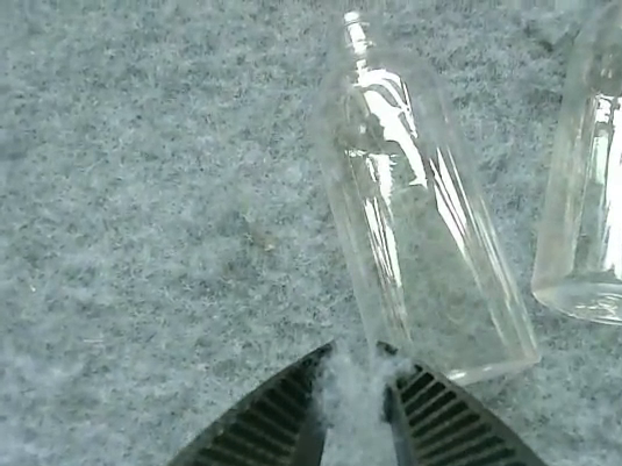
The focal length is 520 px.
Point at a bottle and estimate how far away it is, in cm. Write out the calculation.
Location: (435, 289)
Edges: (336, 222), (476, 177)
Size in the image = √((476 − 336)² + (222 − 177)²) = 147 px
Physical size ≈ 4.8 cm
Distance = focal length × physical size ÷ size in the image = 520 × 4.8 ÷ 147 = 17.0 cm
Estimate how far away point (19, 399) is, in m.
0.15
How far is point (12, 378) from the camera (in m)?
0.16
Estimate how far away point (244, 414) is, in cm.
10.5
